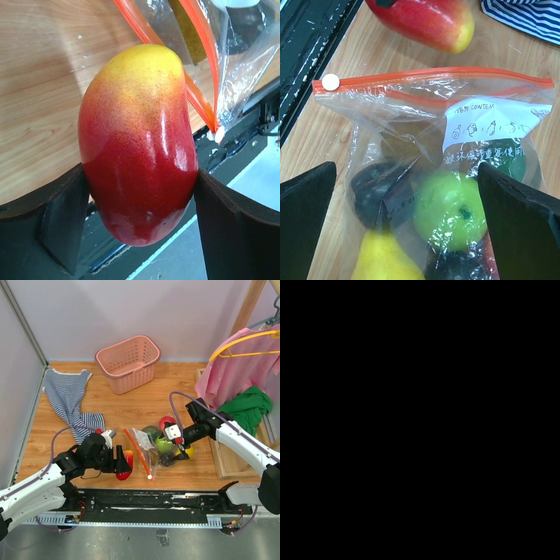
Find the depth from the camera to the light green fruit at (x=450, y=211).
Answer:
21.5 cm
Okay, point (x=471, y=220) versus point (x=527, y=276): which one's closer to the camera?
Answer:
point (x=527, y=276)
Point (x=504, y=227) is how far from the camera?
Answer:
10.7 cm
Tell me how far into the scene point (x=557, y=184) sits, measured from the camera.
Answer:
32.1 cm
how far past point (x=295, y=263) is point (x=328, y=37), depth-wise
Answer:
18.6 cm
